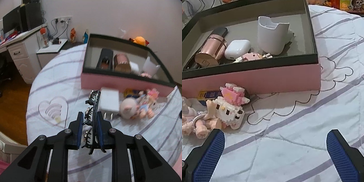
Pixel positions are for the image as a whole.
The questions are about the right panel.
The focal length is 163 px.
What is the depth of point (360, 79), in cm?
20.2
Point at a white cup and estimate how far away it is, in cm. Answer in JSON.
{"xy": [273, 35], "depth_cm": 23.2}
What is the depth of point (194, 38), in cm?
36.1
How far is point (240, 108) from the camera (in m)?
0.195
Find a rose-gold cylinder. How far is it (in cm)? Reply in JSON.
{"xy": [211, 49], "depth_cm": 25.2}
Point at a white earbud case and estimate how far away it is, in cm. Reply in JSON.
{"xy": [237, 49], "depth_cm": 26.6}
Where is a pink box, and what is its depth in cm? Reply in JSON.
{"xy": [238, 80], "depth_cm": 20.7}
